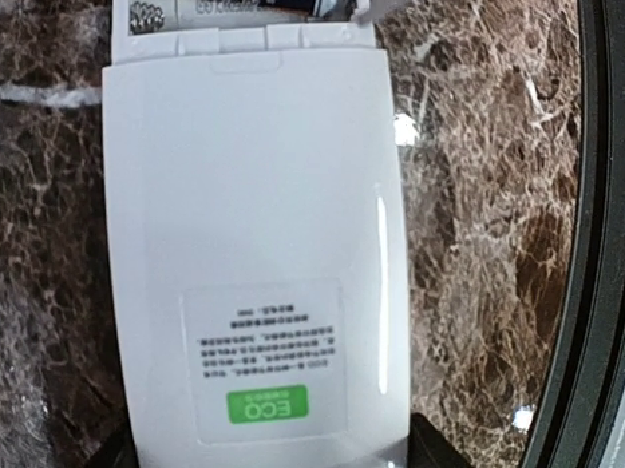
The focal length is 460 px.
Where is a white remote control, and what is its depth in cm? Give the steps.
Pixel: (250, 274)
Edge pixels: (108, 225), (403, 209)
Size in the image = sqrt((403 - 108)^2 + (225 - 209)^2) = 295 px
True size: about 5.3 cm
Depth = focal length * true size / size in the image = 460 * 5.3 / 295 = 8.3 cm
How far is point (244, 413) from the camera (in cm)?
7.8
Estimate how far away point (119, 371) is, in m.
0.095
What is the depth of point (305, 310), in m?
0.079
